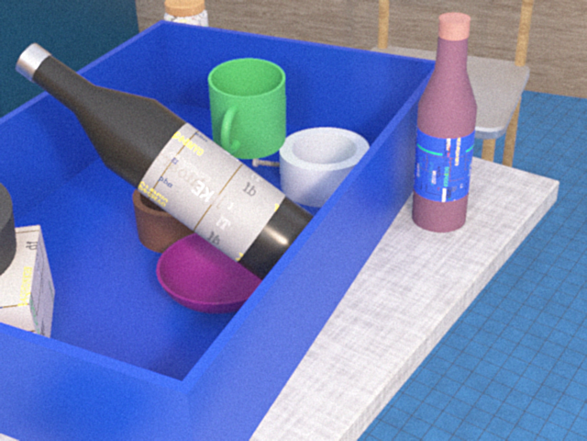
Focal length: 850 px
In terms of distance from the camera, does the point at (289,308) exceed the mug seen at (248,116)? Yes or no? no
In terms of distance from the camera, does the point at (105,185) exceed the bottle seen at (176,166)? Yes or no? yes
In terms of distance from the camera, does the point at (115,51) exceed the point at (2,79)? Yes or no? no
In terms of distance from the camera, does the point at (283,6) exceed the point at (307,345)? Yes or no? yes
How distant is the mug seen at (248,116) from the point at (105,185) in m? Approximately 0.210 metres.
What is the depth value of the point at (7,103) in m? The depth is 3.022 metres.
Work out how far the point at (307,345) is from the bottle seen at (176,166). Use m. Roughly 0.199 metres.
